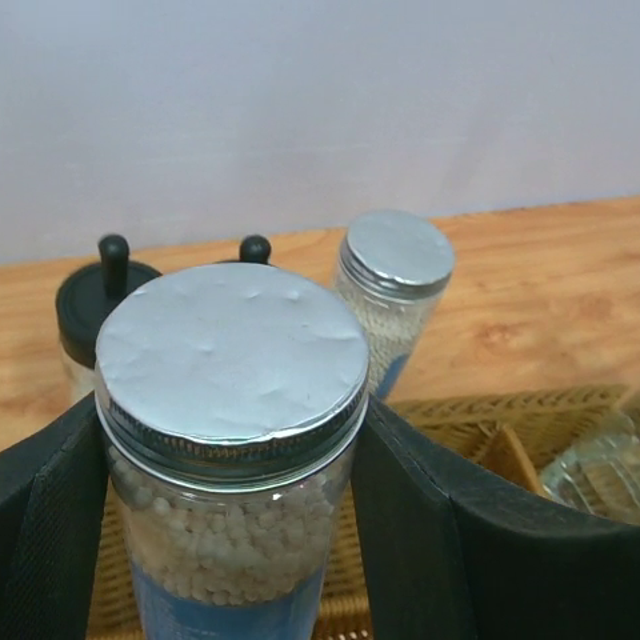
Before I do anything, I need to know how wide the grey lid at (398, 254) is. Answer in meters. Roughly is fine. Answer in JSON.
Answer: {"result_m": 0.05}
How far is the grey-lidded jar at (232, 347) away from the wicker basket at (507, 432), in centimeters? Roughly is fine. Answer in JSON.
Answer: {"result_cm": 28}
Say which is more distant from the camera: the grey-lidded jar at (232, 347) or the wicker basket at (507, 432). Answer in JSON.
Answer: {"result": "wicker basket"}
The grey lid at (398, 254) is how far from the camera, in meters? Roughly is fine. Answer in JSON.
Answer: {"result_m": 0.29}
